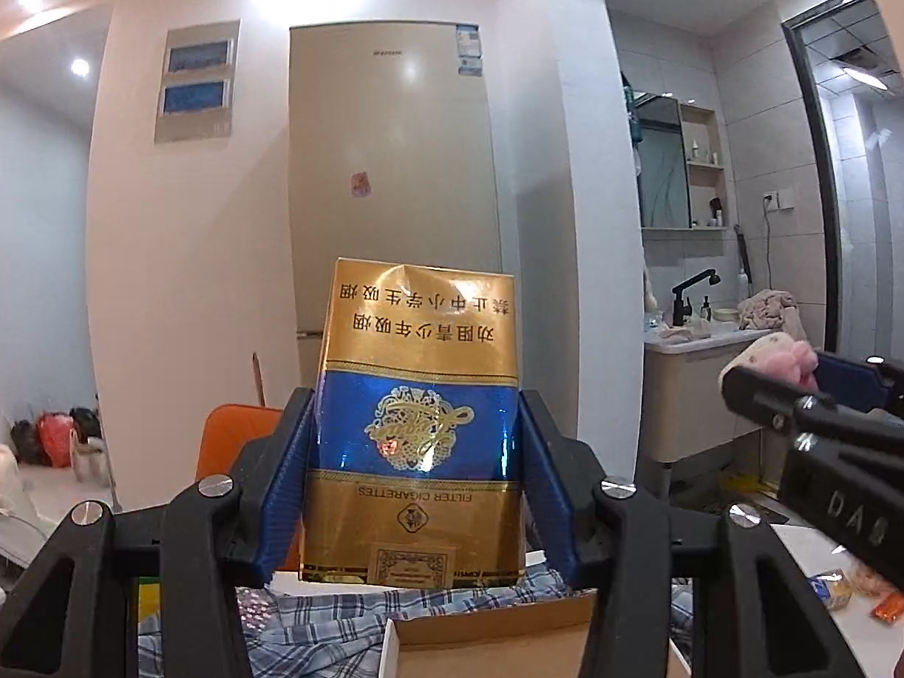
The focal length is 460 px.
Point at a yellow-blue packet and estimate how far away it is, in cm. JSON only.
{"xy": [415, 453], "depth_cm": 9.9}
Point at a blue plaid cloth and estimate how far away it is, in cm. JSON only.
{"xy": [316, 650], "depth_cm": 32.2}
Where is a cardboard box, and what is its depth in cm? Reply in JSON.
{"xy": [440, 670], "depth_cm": 29.8}
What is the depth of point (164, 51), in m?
1.48
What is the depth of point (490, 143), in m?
1.13
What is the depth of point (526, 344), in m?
1.65
